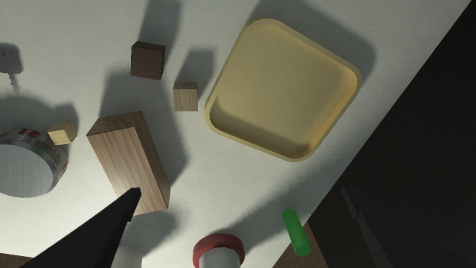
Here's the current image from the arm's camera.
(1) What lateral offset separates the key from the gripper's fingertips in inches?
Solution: left 9.5 inches
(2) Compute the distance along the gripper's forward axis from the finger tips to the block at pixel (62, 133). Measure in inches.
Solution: 6.6 inches
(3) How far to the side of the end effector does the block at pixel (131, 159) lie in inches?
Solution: left 5.0 inches
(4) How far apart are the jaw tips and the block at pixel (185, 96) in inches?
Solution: 7.6 inches
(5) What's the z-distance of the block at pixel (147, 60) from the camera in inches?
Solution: 10.8 inches
